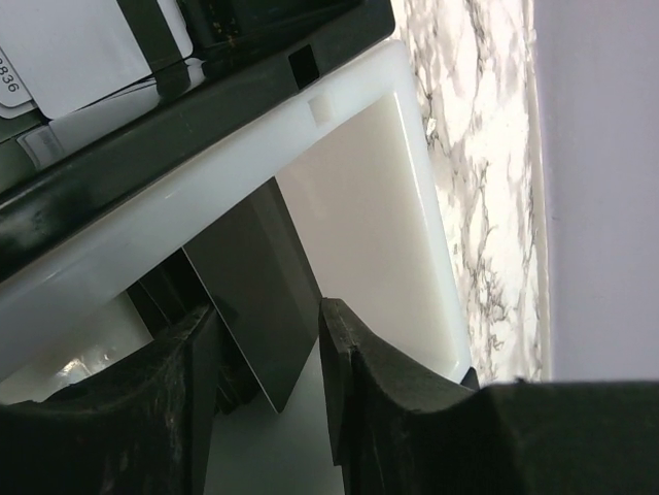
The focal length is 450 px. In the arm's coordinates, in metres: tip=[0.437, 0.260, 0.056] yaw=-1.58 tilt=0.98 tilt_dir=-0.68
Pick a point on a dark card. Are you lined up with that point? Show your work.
Dark card: at (259, 299)
Going straight down, the gripper lands at: (249, 298)
Offset right in the picture ≈ 0.005 m
Offset up in the picture ≈ -0.002 m
Picture right, in the arm's axes = (cos(yaw), sin(yaw)) = (cos(-1.58), sin(-1.58)) = (-0.009, -1.000)
Picture up, in the arm's axes = (-sin(yaw), cos(yaw)) = (1.000, -0.009)
Move = offset right × picture right + offset up × picture up = 0.005 × (-0.009, -1.000) + (-0.002) × (1.000, -0.009) = (-0.002, -0.005) m
Goal = tip + move = (0.437, 0.260) + (-0.002, -0.005) = (0.435, 0.255) m
Length of the move = √((-0.002)² + (-0.005)²) = 0.005 m
Lined up (within 0.02 m)? 0.005 < 0.02, so yes
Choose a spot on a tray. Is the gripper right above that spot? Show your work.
Tray: at (369, 228)
Going straight down, the gripper lands at: (249, 298)
Offset right in the picture ≈ 0.024 m
Offset up in the picture ≈ 0.025 m
Picture right, in the arm's axes = (cos(yaw), sin(yaw)) = (cos(-1.58), sin(-1.58)) = (-0.009, -1.000)
Picture up, in the arm's axes = (-sin(yaw), cos(yaw)) = (1.000, -0.009)
Move = offset right × picture right + offset up × picture up = 0.024 × (-0.009, -1.000) + 0.025 × (1.000, -0.009) = (0.025, -0.024) m
Goal = tip + move = (0.437, 0.260) + (0.025, -0.024) = (0.462, 0.236) m
Length of the move = √(0.025² + (-0.024)²) = 0.035 m
Lined up (within 0.02 m)? 0.035 ≥ 0.02, so no
